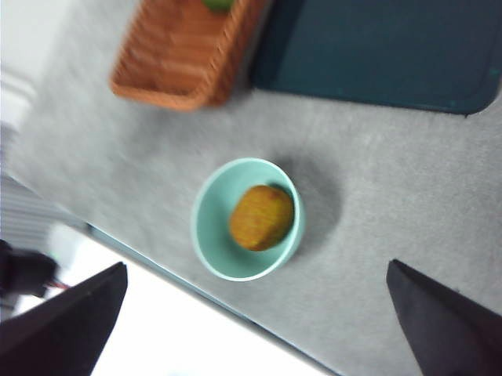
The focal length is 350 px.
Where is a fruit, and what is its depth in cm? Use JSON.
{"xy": [262, 215], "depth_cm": 34.4}
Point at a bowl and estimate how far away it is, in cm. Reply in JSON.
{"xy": [227, 260], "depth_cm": 36.3}
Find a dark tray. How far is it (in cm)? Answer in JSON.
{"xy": [426, 54], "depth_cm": 34.1}
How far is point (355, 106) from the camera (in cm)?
36.9
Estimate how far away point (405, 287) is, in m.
0.108
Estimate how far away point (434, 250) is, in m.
0.303
